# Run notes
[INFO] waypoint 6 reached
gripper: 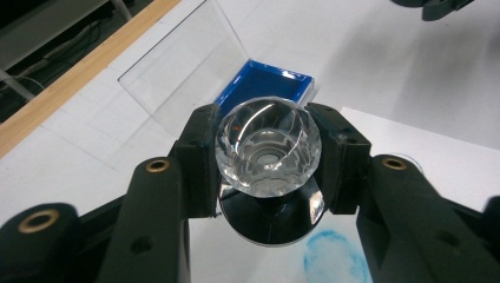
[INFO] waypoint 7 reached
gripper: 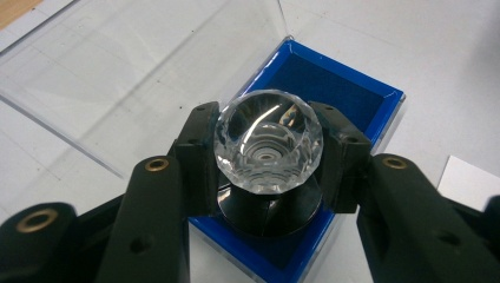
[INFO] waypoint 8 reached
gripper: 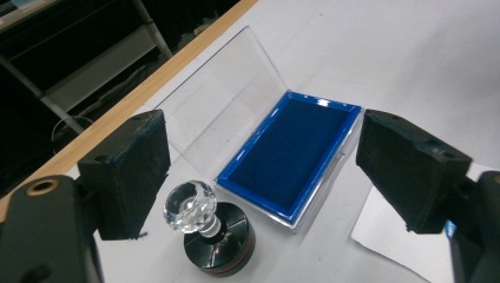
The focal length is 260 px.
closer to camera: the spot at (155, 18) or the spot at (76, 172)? the spot at (76, 172)
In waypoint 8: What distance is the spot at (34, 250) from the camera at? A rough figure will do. 5 centimetres
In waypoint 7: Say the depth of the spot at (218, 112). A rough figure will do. 11 centimetres
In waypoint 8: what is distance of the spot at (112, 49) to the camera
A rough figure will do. 152 centimetres
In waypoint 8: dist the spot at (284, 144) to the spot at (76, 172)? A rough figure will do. 27 centimetres
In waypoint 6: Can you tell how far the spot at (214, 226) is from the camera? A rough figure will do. 22 centimetres
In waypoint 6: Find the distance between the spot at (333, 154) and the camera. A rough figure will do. 9 centimetres
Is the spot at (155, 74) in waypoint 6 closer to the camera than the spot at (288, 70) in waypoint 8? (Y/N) Y
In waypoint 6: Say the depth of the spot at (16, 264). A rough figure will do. 5 centimetres
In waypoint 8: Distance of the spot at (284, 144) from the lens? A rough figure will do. 24 centimetres
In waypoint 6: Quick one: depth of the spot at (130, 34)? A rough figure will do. 45 centimetres
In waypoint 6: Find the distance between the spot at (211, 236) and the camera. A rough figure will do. 22 centimetres
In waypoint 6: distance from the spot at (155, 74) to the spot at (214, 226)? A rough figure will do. 15 centimetres
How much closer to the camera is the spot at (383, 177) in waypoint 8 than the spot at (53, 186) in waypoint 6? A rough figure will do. 19 centimetres
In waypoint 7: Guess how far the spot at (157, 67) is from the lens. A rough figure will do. 19 centimetres
